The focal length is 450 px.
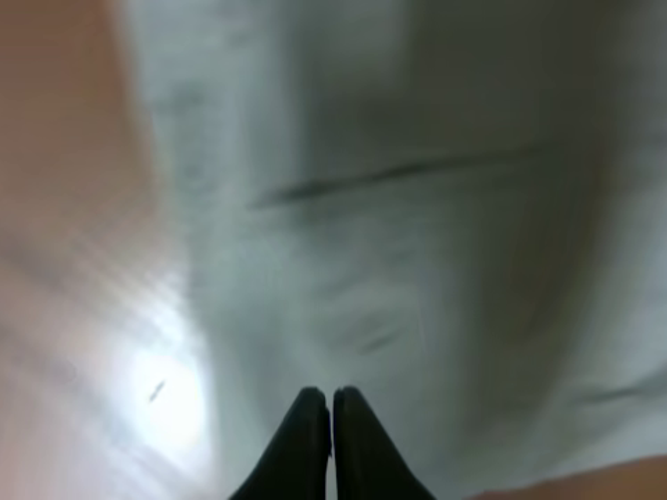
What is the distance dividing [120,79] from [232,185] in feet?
0.21

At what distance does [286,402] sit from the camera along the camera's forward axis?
233 mm

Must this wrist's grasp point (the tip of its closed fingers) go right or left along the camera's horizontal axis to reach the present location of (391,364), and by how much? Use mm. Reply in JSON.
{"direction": "right", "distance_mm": 32}

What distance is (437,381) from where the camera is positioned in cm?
24.0

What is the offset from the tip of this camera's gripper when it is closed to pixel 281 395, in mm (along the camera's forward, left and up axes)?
(137, 25, -41)

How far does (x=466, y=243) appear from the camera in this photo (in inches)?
8.88

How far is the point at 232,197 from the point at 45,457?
16.4 cm

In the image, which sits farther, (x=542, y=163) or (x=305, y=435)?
(x=542, y=163)

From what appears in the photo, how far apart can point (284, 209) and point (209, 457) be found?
137mm

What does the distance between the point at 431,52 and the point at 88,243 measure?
179mm

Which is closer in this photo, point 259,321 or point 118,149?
point 118,149

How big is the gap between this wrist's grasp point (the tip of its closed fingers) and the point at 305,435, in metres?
0.03

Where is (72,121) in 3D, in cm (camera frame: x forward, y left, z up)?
(19.4, 11.3, 5.6)

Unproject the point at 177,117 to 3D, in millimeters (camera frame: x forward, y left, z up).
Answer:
(198, 69, 59)

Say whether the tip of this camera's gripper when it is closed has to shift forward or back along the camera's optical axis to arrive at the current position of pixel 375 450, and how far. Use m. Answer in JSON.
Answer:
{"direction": "back", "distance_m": 0.030}

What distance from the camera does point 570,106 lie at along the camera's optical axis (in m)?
0.21

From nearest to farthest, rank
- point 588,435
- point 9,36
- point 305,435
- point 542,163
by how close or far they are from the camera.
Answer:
point 305,435
point 9,36
point 542,163
point 588,435

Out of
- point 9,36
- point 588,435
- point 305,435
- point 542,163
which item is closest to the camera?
point 305,435

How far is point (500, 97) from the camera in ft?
0.69

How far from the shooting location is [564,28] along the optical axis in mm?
203

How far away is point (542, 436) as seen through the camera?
0.26 metres

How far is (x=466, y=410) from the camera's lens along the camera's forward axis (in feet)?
0.81

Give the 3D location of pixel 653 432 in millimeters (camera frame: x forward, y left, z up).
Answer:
(263, -188, -107)

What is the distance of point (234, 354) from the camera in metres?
0.23

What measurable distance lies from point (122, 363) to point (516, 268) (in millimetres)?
202

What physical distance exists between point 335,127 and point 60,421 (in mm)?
198
